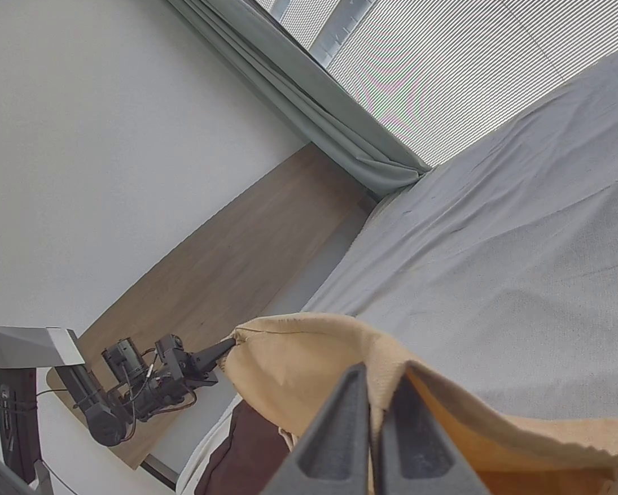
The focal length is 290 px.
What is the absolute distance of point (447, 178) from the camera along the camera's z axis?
90.0cm

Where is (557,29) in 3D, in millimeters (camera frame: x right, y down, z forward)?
(810, -730, 582)

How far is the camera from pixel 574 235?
0.905 ft

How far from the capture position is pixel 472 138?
1034 millimetres

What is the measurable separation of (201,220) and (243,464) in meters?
0.874

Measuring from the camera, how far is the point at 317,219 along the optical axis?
1.315 m

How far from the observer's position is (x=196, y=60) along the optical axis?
1370mm

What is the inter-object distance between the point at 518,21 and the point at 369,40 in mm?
608

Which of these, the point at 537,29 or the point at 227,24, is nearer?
the point at 537,29

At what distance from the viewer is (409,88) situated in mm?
1064

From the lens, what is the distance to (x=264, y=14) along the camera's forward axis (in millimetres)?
1229

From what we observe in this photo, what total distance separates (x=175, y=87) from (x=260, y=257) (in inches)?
36.80

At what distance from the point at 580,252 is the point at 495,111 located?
3.073 ft

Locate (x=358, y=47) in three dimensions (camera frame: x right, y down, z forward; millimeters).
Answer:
(182, -857, 1077)

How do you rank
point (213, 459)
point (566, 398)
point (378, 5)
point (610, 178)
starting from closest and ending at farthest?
point (566, 398)
point (610, 178)
point (213, 459)
point (378, 5)

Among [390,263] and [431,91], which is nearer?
[390,263]

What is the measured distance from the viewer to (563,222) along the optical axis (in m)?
0.310

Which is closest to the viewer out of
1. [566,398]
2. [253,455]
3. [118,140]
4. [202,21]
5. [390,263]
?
[566,398]

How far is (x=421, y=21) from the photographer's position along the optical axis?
85.8cm

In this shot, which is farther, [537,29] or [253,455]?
[537,29]

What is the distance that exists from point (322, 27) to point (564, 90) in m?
1.044

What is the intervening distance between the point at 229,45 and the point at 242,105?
12.67 inches

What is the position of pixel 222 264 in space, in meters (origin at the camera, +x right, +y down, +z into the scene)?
(-0.322, 0.064, 1.095)
